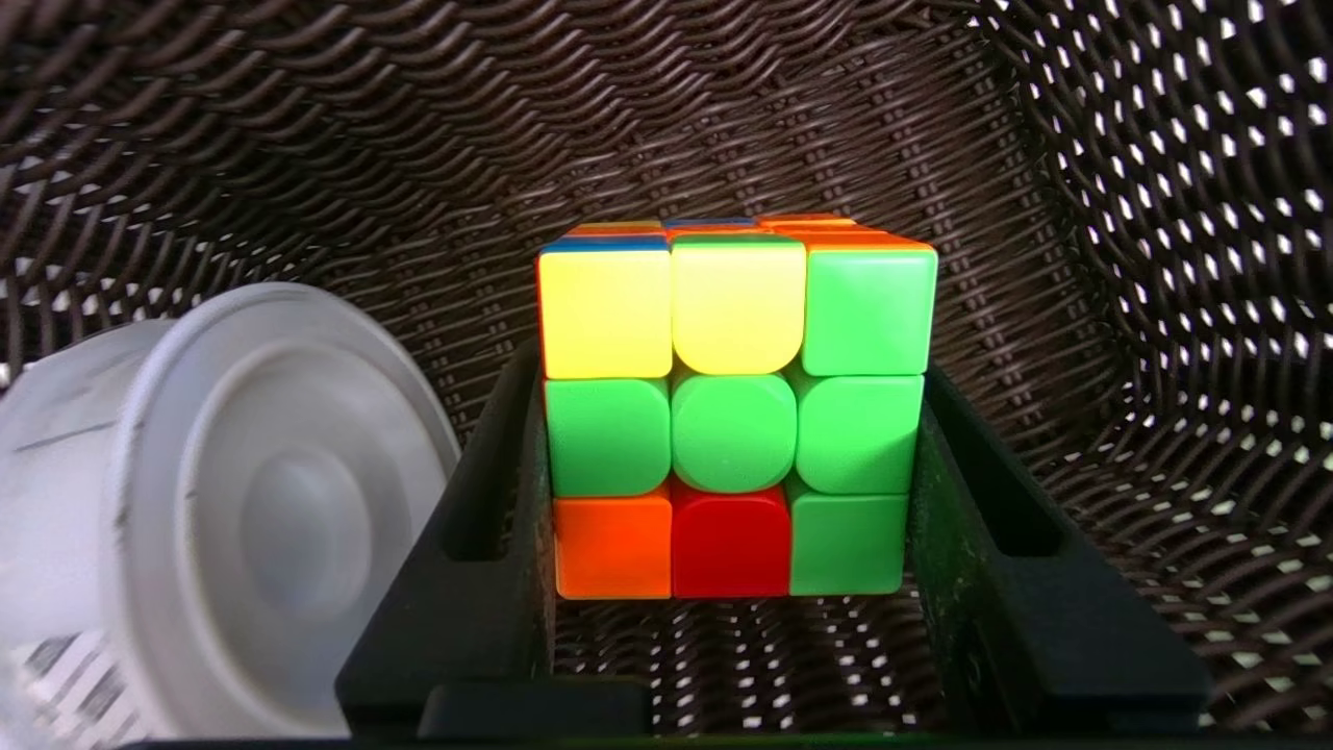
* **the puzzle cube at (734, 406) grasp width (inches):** 0.8
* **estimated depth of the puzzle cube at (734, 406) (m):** 0.106
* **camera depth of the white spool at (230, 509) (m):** 0.115
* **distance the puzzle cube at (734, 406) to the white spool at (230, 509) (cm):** 8.8
